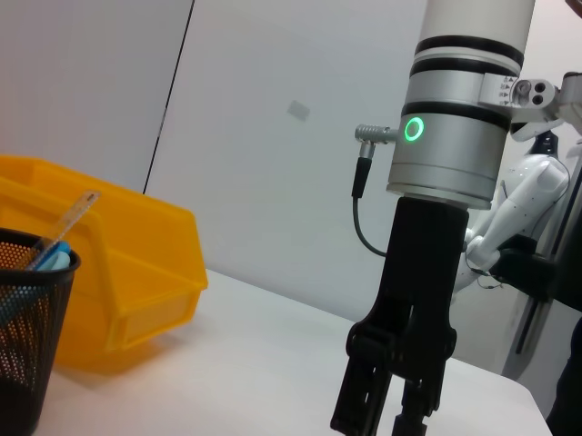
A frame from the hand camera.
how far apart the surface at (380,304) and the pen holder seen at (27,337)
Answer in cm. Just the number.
19.1
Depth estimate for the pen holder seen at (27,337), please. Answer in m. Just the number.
0.298
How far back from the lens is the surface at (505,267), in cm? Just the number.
186.3
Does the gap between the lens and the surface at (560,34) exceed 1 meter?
yes
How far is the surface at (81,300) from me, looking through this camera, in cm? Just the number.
39.7
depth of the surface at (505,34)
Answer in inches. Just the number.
10.9
